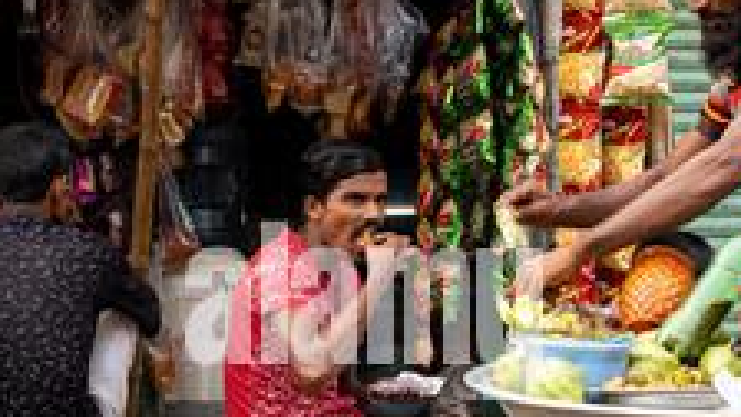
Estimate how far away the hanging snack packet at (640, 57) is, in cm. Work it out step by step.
Endpoints: (636, 11), (636, 105)
True size ≈ 31.9 cm
Size in pixels = 105 − 11 = 94 px
Focal length ≈ 1270 px
Depth = focal length × true size / size in pixels = 1270 × 31.9 / 94 = 431.0 cm
